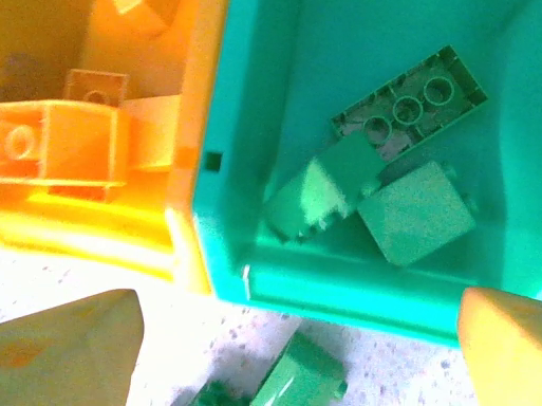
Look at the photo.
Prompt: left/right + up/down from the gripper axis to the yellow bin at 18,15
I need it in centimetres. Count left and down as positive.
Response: (12.6, -4.8)

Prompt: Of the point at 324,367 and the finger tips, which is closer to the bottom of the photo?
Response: The point at 324,367.

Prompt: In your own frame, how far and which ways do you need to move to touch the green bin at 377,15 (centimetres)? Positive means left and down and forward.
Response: (-4.1, -4.4, 15.1)

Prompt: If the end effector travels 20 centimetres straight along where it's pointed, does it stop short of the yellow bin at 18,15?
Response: No.

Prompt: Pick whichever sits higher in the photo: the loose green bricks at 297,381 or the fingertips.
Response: The fingertips.

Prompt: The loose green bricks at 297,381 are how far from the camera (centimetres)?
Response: 17.3

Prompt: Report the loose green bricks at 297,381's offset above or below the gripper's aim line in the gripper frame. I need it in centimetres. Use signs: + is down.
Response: 8.9

